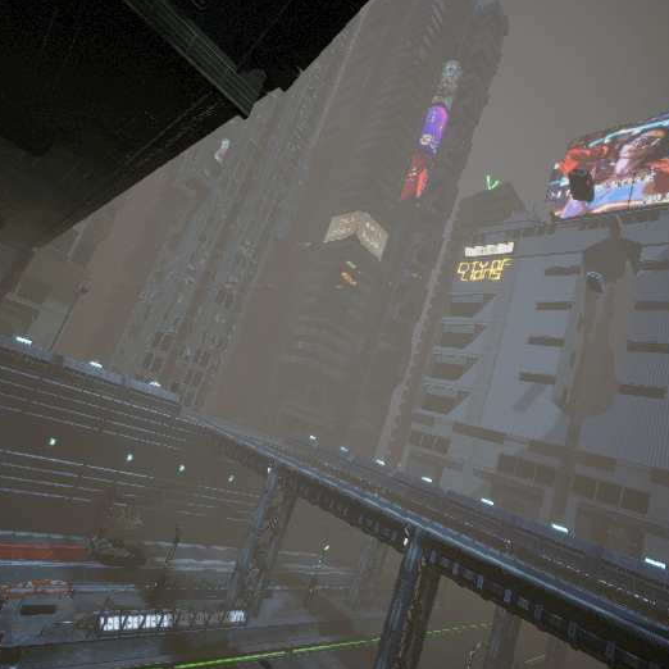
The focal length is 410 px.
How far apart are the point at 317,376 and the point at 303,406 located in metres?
6.62

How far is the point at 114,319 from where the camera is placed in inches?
2505

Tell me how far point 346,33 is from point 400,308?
49.9 m

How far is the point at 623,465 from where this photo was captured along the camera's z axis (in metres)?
51.4

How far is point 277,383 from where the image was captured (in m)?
75.6

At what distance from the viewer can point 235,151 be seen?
191ft

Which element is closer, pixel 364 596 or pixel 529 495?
pixel 364 596

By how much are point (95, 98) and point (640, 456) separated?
6251cm

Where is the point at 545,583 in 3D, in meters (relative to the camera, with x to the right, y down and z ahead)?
(9.43, 11.22, 18.55)

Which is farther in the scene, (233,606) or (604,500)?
(604,500)

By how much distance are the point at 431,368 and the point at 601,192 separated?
39.3m

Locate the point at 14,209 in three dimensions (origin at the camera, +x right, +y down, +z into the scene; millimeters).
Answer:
(-15047, -5854, 18829)

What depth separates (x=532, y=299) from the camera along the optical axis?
67.8 metres

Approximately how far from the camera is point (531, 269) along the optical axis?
230 ft

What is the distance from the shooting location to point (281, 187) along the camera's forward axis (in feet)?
218

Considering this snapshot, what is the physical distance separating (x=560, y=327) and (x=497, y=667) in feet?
154

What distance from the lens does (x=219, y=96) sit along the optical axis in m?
6.93

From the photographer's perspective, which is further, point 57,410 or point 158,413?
point 158,413

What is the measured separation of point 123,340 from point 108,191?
163 ft

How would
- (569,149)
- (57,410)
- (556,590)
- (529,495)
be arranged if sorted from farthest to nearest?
(569,149), (529,495), (57,410), (556,590)

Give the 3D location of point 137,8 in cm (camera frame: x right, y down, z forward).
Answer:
(-283, -467, 588)

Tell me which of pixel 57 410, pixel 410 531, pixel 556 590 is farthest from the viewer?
pixel 57 410

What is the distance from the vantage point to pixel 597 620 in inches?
658
